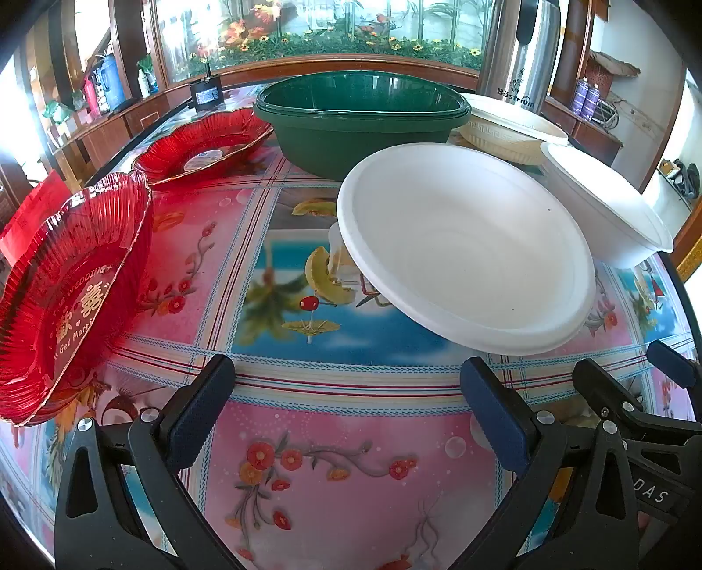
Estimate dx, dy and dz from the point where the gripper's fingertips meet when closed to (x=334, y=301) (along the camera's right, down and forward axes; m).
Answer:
(-0.006, -0.028, 0.001)

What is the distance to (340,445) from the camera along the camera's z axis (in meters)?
0.09

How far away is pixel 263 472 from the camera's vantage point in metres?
0.09

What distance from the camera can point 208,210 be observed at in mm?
175

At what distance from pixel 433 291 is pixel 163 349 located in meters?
0.14

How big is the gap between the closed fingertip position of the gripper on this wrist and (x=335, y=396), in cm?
2.8

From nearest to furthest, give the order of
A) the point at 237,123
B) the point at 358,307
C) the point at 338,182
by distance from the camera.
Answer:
the point at 358,307
the point at 338,182
the point at 237,123

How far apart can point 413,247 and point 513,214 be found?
69mm

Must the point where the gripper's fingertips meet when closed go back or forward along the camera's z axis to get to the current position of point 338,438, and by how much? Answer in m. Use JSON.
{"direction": "back", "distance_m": 0.035}

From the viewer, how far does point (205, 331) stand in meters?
0.12

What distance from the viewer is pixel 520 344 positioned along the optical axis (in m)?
0.07

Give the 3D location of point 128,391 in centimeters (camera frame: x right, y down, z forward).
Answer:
(-11.4, 5.4, 9.8)

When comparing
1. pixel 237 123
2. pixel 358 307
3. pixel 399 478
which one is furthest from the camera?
pixel 237 123

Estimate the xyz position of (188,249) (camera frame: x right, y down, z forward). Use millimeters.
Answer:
(-104, -24, 153)

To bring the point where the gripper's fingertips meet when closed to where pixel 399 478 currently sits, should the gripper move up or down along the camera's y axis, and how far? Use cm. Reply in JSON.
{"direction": "down", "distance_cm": 4.0}

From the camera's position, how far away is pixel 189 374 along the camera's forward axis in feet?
0.35

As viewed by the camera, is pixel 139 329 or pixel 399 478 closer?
pixel 399 478

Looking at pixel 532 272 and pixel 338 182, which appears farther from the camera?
pixel 338 182

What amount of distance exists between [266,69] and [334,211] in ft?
3.72

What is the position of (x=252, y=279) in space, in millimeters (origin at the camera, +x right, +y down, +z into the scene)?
(-51, -4, 140)

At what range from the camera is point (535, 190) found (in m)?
0.12

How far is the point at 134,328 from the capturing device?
119 mm

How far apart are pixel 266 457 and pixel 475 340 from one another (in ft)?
0.29

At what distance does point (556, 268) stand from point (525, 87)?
0.38 meters

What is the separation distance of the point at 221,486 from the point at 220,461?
12 mm

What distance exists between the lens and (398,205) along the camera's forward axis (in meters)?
0.14
